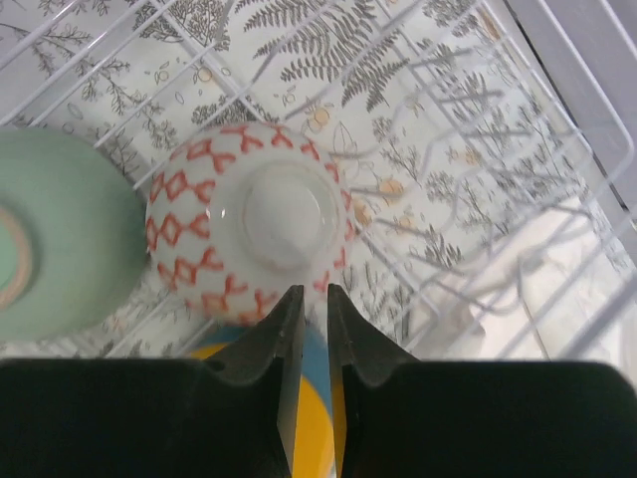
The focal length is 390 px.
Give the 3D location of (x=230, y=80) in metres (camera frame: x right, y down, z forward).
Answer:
(-0.058, -0.108, 0.257)

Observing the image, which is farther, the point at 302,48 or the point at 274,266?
the point at 302,48

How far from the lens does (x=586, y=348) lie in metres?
0.293

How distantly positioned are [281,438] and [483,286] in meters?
0.260

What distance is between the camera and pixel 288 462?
90mm

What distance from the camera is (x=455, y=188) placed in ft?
0.971

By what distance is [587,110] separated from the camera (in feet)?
1.010

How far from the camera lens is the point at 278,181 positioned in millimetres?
175

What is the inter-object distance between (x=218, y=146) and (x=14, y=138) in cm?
10.5

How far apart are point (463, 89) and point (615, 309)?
0.211 metres

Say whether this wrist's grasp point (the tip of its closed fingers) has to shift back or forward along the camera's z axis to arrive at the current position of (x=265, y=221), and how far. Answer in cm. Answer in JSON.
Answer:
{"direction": "forward", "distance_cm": 2.5}

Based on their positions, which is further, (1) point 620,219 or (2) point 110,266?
(1) point 620,219

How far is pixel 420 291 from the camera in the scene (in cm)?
29.5

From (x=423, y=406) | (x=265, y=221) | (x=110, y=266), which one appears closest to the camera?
(x=423, y=406)

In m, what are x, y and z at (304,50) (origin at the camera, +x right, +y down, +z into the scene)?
(-0.010, -0.132, 0.265)

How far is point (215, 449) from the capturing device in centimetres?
4.3

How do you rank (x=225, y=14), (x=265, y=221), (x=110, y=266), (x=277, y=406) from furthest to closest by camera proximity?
(x=225, y=14), (x=110, y=266), (x=265, y=221), (x=277, y=406)

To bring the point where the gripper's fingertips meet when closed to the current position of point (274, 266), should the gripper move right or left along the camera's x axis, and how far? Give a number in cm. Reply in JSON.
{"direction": "left", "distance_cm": 1.9}

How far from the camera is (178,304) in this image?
10.33 inches

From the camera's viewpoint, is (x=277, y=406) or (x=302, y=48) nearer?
(x=277, y=406)

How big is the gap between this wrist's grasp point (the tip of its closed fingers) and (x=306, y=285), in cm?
4.3

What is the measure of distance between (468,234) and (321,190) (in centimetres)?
16.5

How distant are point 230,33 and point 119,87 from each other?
79 millimetres

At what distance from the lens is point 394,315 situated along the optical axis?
0.294 metres

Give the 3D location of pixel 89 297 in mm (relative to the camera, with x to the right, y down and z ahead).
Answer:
(-117, 27, 198)

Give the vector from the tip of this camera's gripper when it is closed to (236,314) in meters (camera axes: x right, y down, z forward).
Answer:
(-0.040, 0.016, 0.045)

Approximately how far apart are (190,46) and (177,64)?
0.047 ft
